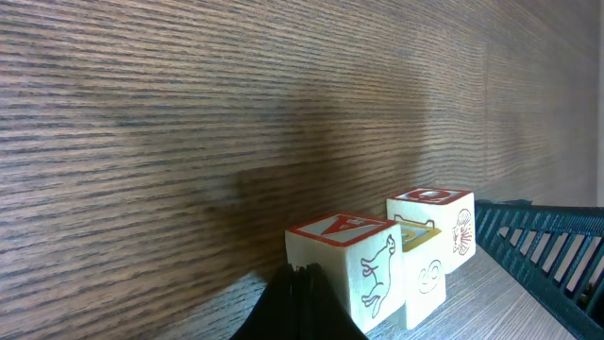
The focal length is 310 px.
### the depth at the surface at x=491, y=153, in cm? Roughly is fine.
23 cm

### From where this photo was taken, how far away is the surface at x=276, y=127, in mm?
107 mm

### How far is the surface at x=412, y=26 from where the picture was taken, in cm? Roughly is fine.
16 cm

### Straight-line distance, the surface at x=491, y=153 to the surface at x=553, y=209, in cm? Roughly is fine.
11 cm

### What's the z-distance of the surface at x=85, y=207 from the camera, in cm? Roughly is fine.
7 cm

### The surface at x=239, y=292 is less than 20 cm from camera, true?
Yes

